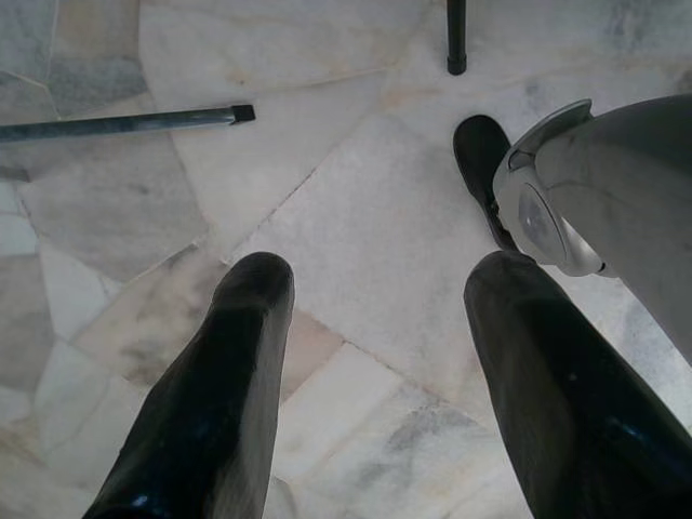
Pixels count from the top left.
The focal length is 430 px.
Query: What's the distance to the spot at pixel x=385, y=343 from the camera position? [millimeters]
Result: Approximately 645 millimeters.
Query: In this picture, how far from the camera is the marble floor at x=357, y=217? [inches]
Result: Its depth is about 24.1 inches.
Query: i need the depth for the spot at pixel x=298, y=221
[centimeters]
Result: Maybe 62.6 centimeters.
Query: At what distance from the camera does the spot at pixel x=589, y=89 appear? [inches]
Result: About 21.0 inches from the camera.
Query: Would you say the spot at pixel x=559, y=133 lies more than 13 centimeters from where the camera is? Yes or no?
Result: Yes.
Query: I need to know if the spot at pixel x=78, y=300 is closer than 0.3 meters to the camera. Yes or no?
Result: No.
